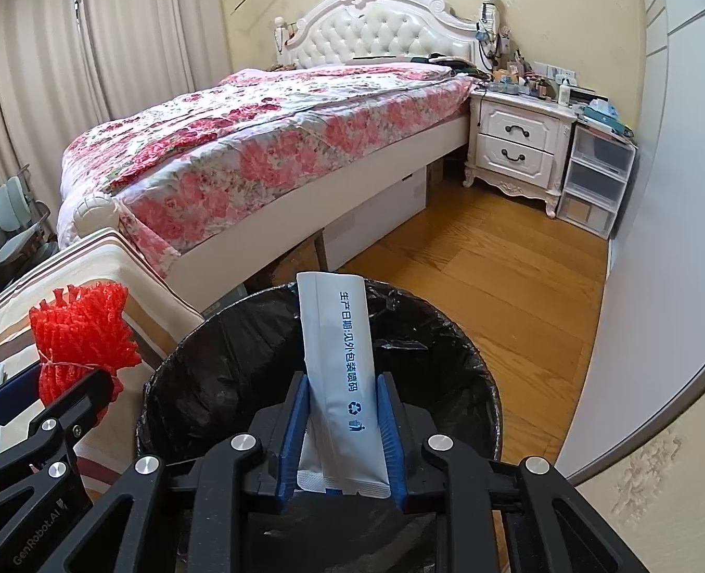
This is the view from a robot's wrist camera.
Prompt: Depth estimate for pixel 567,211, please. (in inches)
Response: ~52.7 in

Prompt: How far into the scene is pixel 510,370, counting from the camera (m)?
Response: ~0.818 m

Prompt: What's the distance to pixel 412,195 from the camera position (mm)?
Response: ~1361 mm

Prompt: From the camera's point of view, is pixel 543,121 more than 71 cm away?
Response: yep

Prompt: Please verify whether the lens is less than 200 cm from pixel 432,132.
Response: yep

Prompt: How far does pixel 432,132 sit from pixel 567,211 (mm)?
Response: ~808 mm

